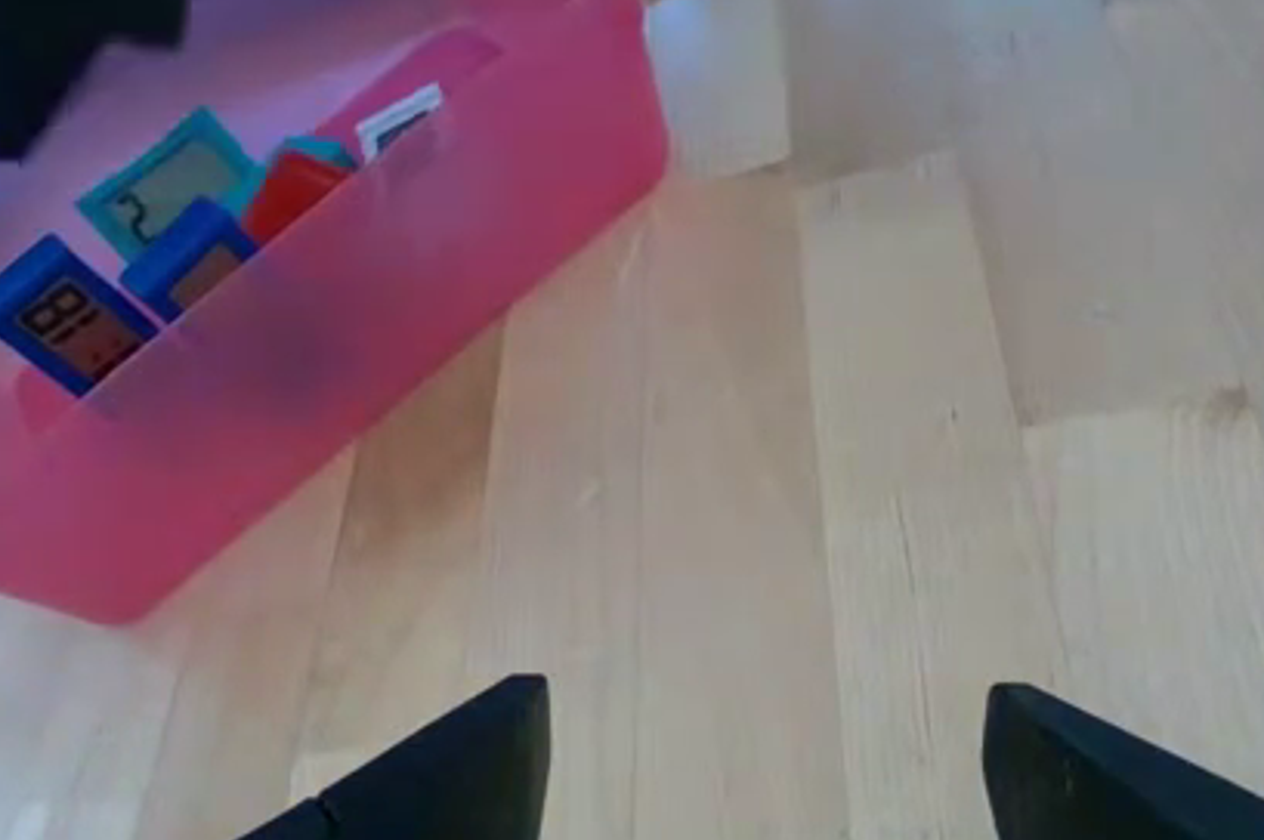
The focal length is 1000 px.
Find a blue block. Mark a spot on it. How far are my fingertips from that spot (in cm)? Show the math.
Where the fingertips would meet: at (763, 722), depth ≈ 11.0 cm
Blue block: at (60, 316), depth ≈ 31.1 cm
Ahead = object depth - fingertip depth = 31.1 - 11.0 = 20.1 cm
Right of the fingertips ≈ -20.1 cm
Down from the fingertips ≈ -9.1 cm
Distance = √(ahead² + right² + down²) = √(20.1² + (-20.1)² + (-9.1)²) = 29.8 cm
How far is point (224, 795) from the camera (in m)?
0.26
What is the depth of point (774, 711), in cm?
21.7
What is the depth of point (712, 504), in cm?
24.9
